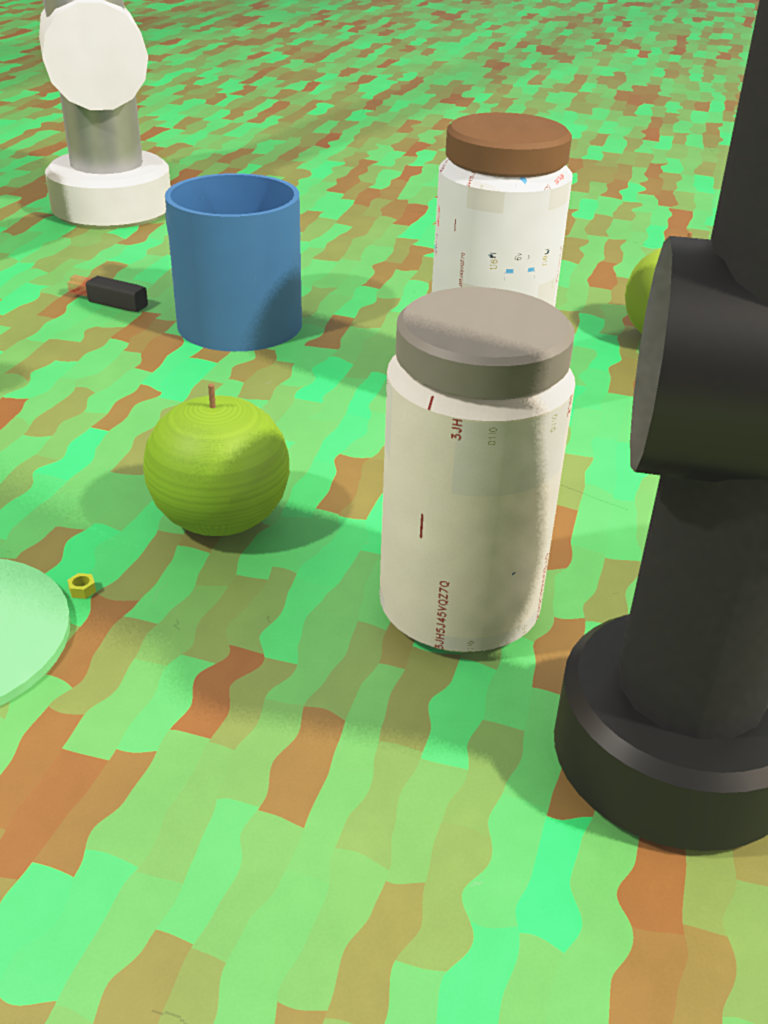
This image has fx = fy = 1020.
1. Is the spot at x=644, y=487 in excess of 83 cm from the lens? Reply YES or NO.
NO
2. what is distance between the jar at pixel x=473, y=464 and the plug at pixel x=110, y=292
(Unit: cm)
37.3
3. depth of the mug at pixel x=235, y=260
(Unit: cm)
55.7
